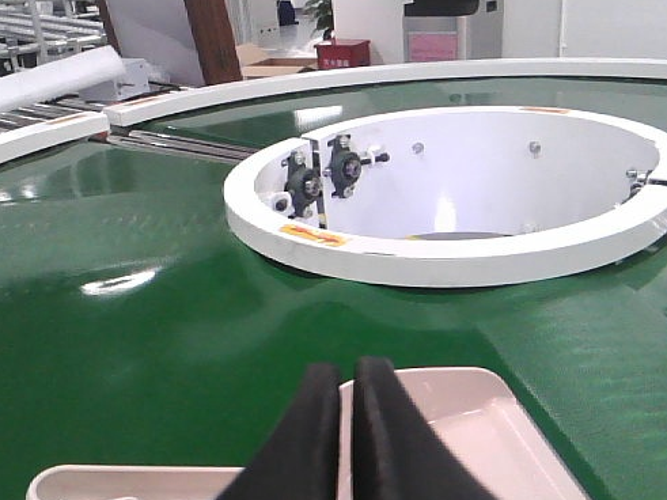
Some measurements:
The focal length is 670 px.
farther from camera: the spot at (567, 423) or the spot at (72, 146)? The spot at (72, 146)
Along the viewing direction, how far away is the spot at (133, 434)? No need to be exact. 0.5 m
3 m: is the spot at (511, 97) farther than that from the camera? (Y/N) N
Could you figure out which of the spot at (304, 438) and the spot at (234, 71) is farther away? The spot at (234, 71)
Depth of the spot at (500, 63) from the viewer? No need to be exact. 1.7 m
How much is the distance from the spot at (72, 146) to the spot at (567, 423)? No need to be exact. 1.1 m
